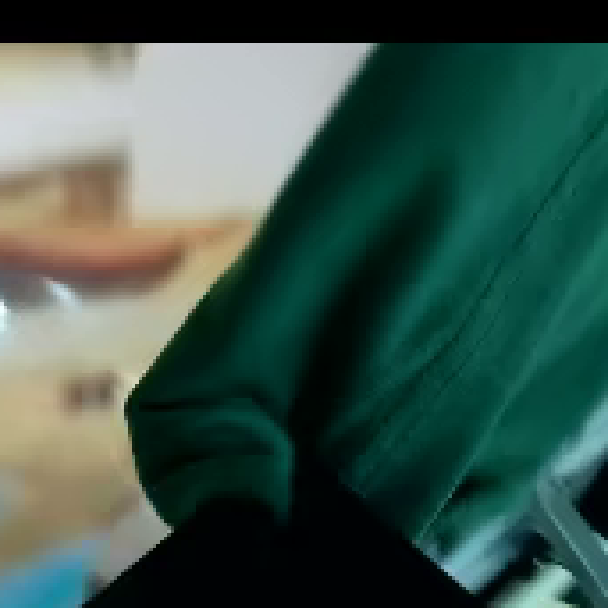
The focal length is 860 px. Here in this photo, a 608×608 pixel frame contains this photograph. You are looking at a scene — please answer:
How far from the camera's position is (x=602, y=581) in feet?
1.85

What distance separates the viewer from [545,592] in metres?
0.82

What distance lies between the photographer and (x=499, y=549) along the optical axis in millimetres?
725

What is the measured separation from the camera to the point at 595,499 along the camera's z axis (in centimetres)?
76.0

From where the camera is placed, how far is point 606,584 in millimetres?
563

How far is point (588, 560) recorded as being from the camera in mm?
575

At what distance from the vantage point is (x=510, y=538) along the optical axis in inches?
28.48
